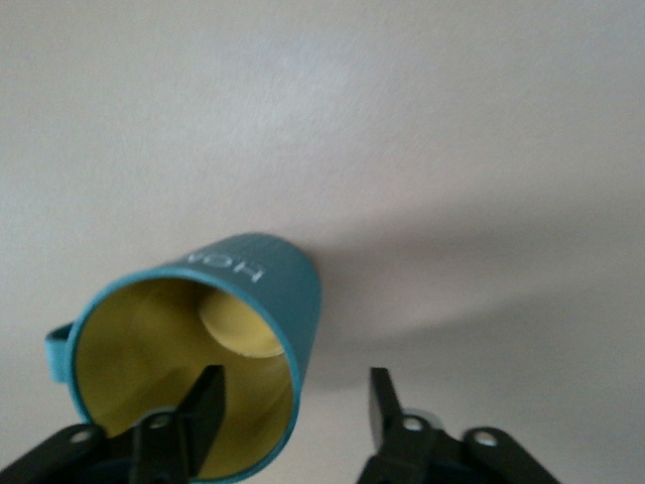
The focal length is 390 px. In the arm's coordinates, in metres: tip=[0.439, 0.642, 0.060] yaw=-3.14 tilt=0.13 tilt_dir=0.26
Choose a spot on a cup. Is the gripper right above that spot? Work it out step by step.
Cup: at (113, 367)
Going straight down, the gripper lands at: (299, 385)
Gap right in the picture: about -0.075 m
Gap up in the picture: about 0.011 m
Picture right, in the arm's axes = (cos(yaw), sin(yaw)) = (cos(-3.14), sin(-3.14)) = (-1.000, -0.002)
Picture up, in the arm's axes = (-sin(yaw), cos(yaw)) = (0.002, -1.000)
Move = gap right * picture right + gap up * picture up = -0.075 * (-1.000, -0.002) + 0.011 * (0.002, -1.000) = (0.075, -0.011) m
New position = tip + move = (0.439, 0.642) + (0.075, -0.011) = (0.514, 0.631) m
Length of the move = sqrt(0.075^2 + (-0.011)^2) = 0.076 m
Lined up (within 0.02 m)? 0.076 >= 0.02, so no
